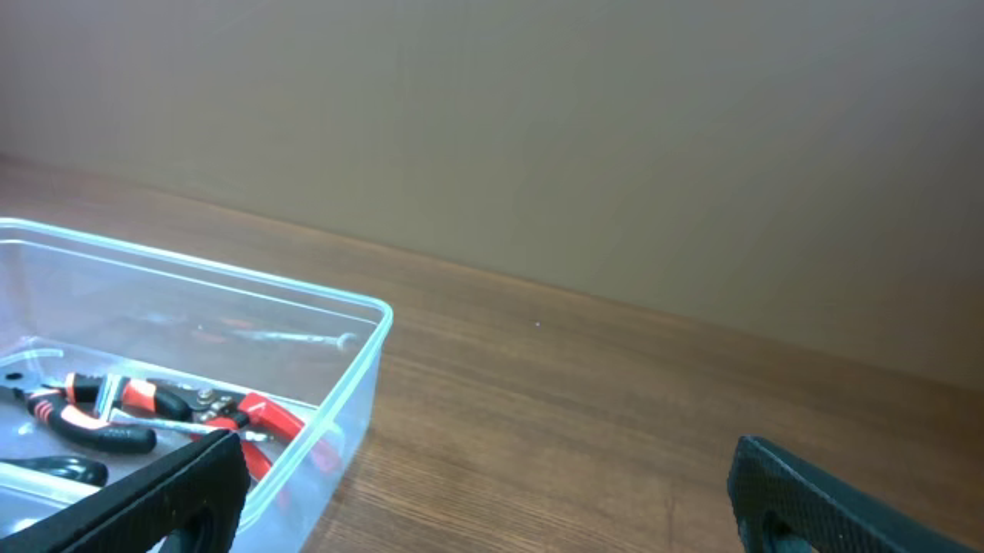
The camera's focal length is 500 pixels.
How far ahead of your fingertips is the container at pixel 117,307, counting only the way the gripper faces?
The container at pixel 117,307 is 259 mm ahead.

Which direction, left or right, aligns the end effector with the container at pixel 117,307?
Left, judging by the image.

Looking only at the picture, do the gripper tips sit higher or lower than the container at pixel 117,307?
The gripper tips are lower in the picture.

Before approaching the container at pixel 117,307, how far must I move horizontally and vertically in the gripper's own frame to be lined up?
Shift 284 mm to the left and 109 mm down.

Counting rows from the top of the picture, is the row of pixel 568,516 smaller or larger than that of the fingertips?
The row number is larger for pixel 568,516.

